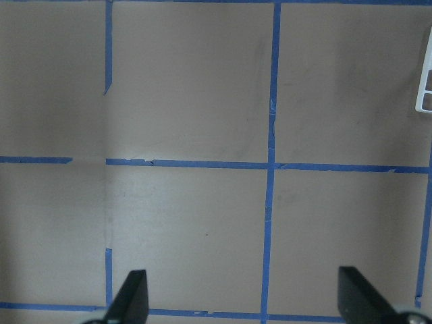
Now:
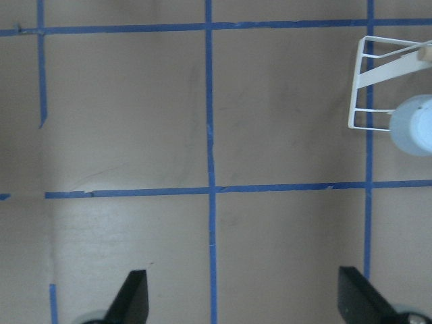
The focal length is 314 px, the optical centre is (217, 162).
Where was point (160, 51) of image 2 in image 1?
[228, 23]
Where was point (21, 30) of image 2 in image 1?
out of view
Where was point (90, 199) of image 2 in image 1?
[150, 168]
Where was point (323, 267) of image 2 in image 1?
[378, 251]
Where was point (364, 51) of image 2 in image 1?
out of view
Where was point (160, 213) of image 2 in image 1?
[217, 186]
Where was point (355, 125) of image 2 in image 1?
[423, 108]
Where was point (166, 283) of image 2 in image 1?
[219, 256]
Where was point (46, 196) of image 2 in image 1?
[107, 162]
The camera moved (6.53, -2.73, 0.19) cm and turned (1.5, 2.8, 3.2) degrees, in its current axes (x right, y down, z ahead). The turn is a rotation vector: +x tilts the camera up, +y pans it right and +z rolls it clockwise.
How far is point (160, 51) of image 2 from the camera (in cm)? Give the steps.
Match in image 1: (228, 23)
Lens distortion: small
Corrected for the turn = (228, 23) rotated by (-1.5, -2.8, -3.2) degrees = (205, 33)
Shift in x = 205 − 160 = 45 px
Pixels from centre = 205 − 217 = -12 px
Depth = (focal length × move right − pixels from centre × move ahead) / shift = (314 × 6.53 − (-12) × 0.19) / 45 = (2050.42 − (-2.28)) / 45 = 2052.7 / 45 = 45.6 cm
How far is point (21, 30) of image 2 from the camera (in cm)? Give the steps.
Match in image 1: out of view, so can't triangulate
Depth by eye ≈ 45.0 cm
